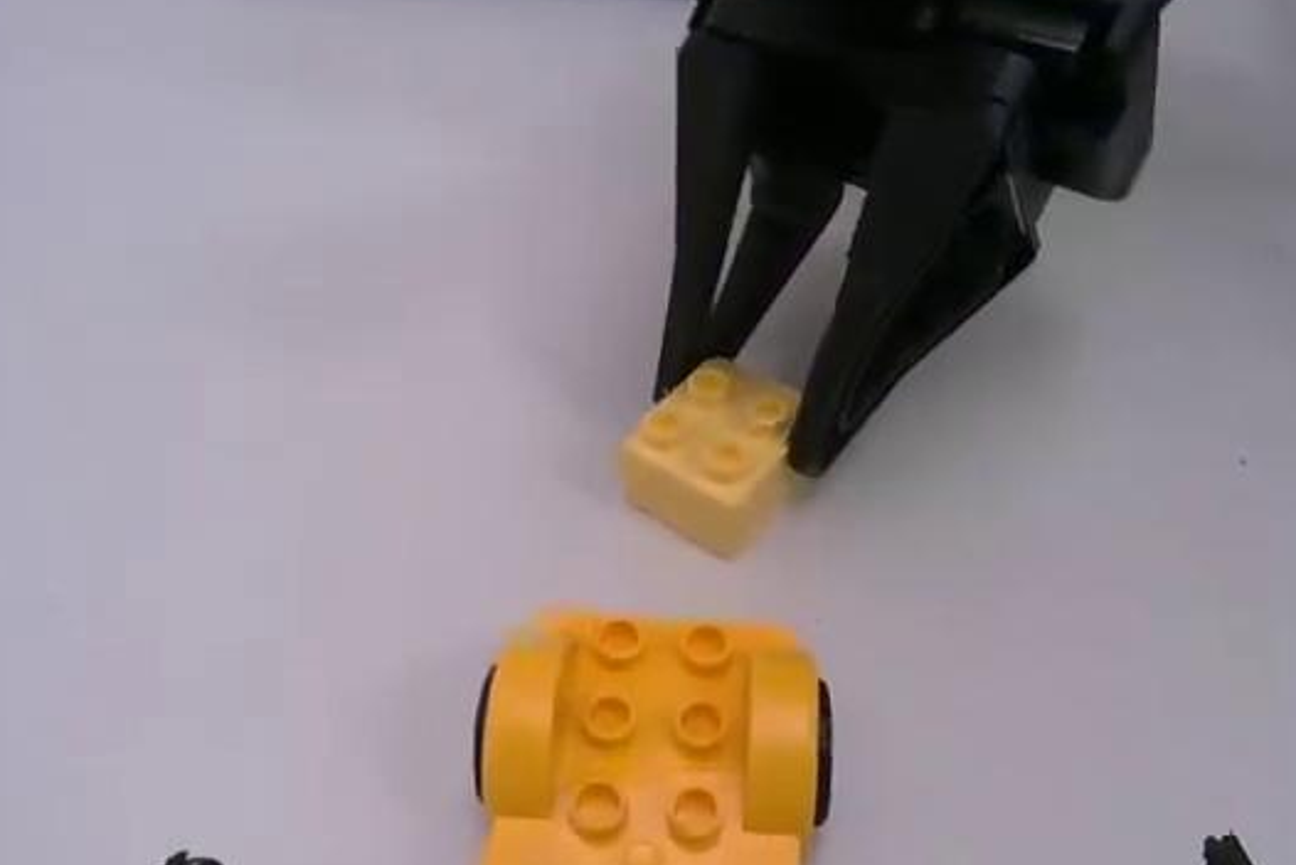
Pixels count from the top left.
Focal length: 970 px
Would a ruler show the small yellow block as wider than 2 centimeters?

yep

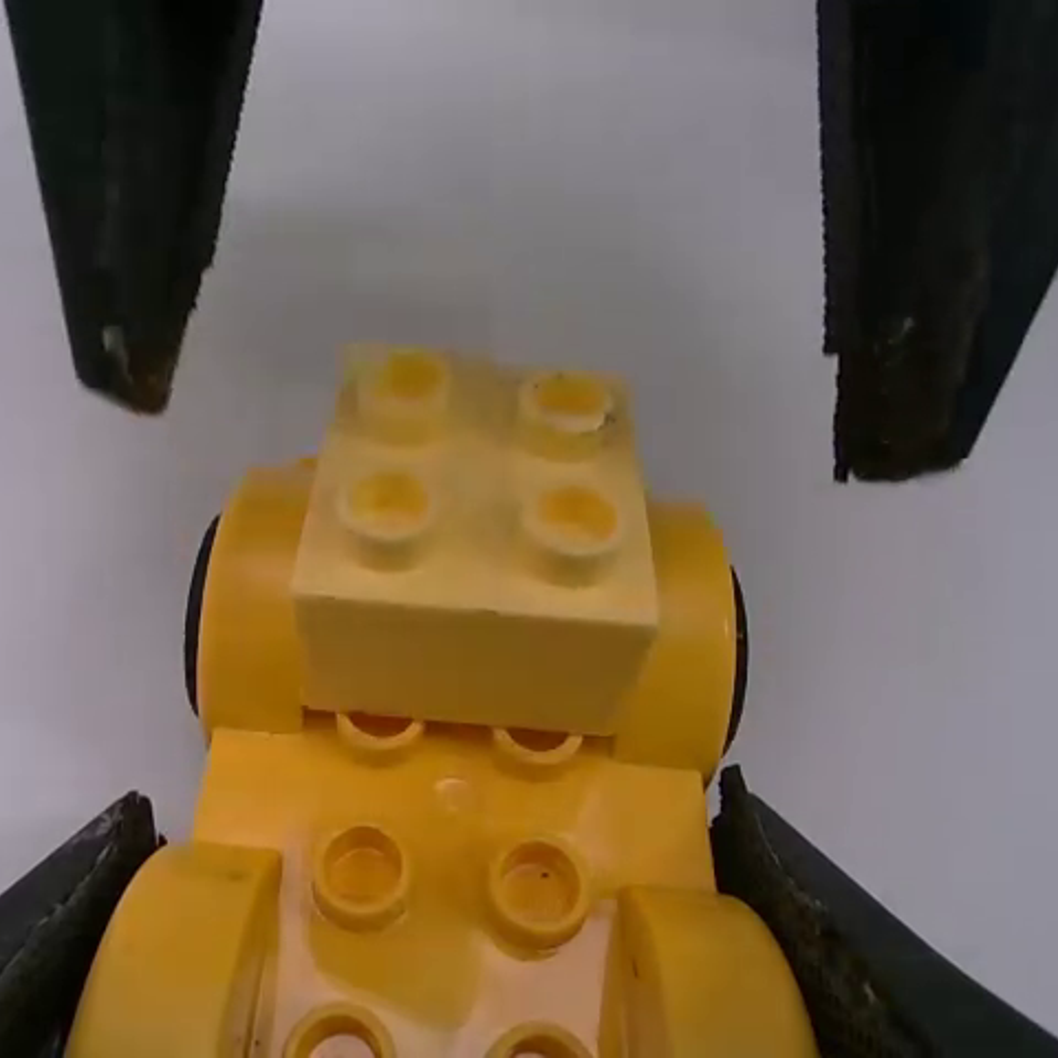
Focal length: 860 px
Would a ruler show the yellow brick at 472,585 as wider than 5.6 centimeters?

nope

